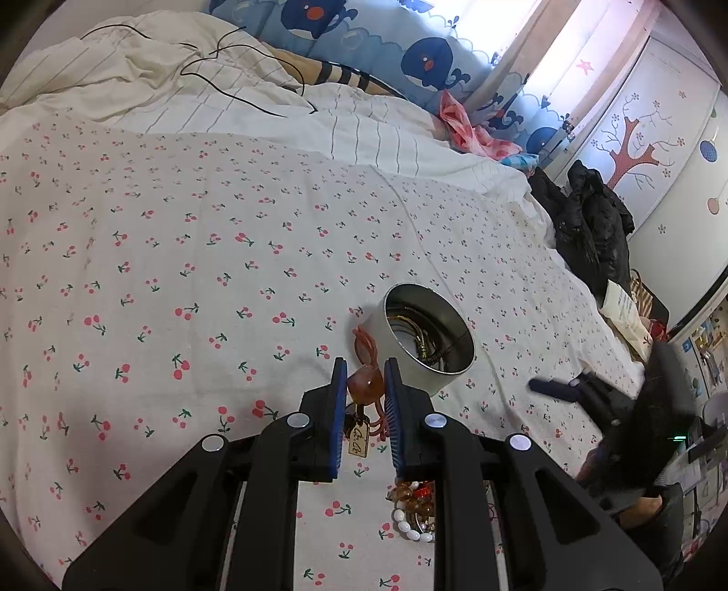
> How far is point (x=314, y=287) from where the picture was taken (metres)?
0.261 m.
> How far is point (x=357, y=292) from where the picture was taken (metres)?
0.287 m.
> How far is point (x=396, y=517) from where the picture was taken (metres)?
0.156 m.
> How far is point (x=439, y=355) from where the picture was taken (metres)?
0.269 m.
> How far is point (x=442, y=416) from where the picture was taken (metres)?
0.081 m.
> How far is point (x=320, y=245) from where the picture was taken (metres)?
0.302 m.
